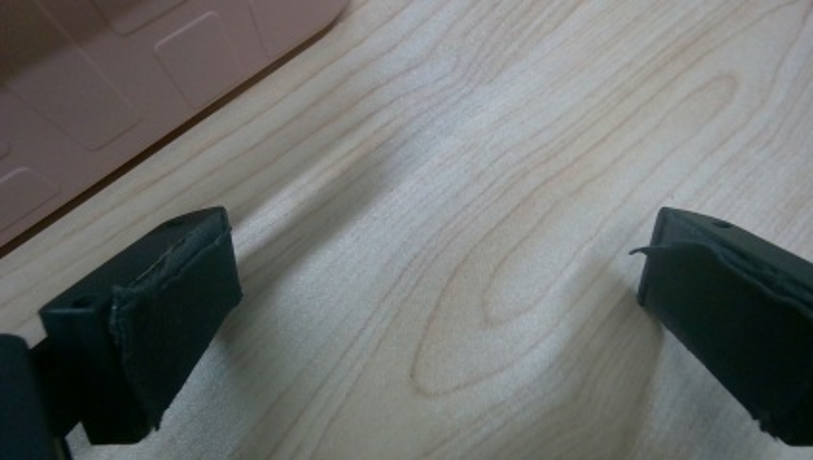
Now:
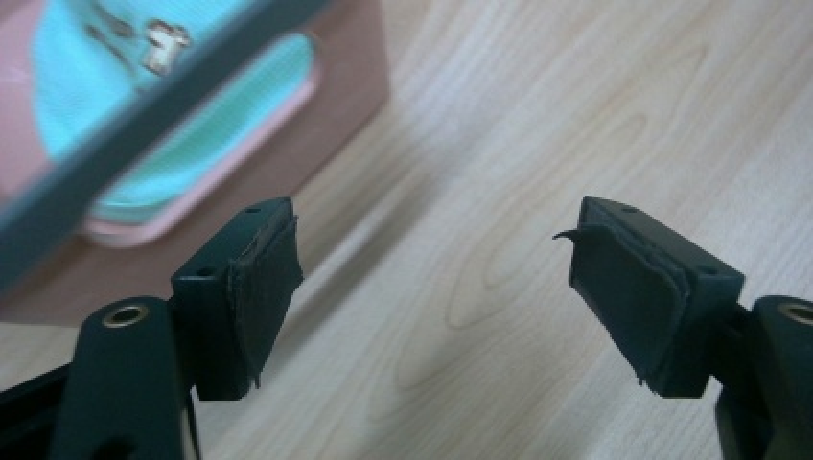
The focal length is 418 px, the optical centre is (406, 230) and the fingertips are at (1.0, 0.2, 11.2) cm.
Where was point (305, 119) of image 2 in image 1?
out of view
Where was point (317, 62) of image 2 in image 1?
out of view
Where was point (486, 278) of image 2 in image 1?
[486, 307]
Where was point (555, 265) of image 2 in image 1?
[606, 287]
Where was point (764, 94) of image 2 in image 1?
out of view
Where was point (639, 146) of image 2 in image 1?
[729, 118]
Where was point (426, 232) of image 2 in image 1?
[389, 219]
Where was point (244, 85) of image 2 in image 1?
out of view
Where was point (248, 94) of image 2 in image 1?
out of view
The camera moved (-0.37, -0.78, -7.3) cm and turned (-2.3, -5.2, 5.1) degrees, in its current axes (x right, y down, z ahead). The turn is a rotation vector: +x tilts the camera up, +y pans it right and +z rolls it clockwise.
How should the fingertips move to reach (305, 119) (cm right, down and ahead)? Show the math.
Same point in image 1: out of view, so can't triangulate
Depth by eye ≈ 15.8 cm
Right of the camera = (x - centre x) × depth / focal length = (305 - 406) × 15.8 / 418 = -3.8 cm
Down from the camera = (y - centre y) × depth / focal length = (119 - 230) × 15.8 / 418 = -4.2 cm
Offset = (right, down, depth) - fingertips = (-3.8, -4.2, 15.8) - (1.0, 0.2, 11.2) = (-4.8, -4.4, 4.6) cm
Between the fingers? no
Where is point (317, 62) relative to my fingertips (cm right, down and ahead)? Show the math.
Same point in image 1: out of view, so can't triangulate
Depth by eye ≈ 14.1 cm
Right of the camera = (x - centre x) × depth / focal length = (317 - 406) × 14.1 / 418 = -3.0 cm
Down from the camera = (y - centre y) × depth / focal length = (62 - 230) × 14.1 / 418 = -5.7 cm
Offset = (right, down, depth) - fingertips = (-3.0, -5.7, 14.1) - (1.0, 0.2, 11.2) = (-4.0, -5.9, 2.9) cm
Between the fingers? no
